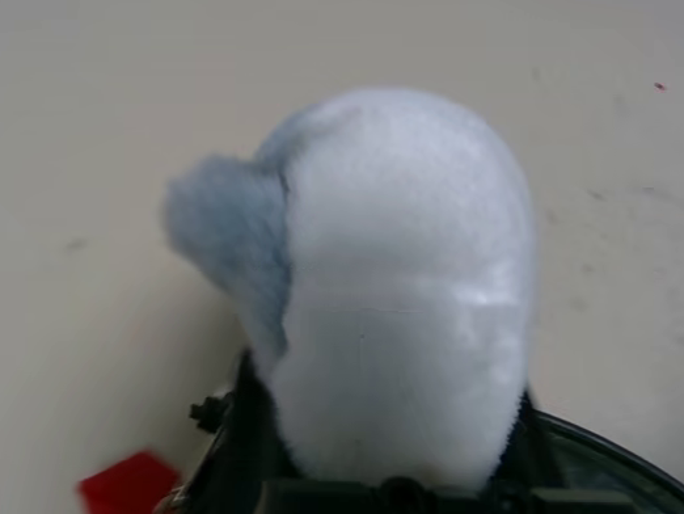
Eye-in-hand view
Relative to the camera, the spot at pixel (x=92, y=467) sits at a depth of 15.9 centimetres.
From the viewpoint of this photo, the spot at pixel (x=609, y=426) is 17.7 centimetres away.
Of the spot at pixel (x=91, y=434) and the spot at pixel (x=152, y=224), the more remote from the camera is the spot at pixel (x=152, y=224).
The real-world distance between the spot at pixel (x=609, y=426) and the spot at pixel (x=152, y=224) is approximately 18.2 centimetres.
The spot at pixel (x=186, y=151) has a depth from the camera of 22.4 centimetres.
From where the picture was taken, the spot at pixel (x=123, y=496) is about 15.5 centimetres away.
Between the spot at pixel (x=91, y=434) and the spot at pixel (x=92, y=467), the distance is 1.0 centimetres.
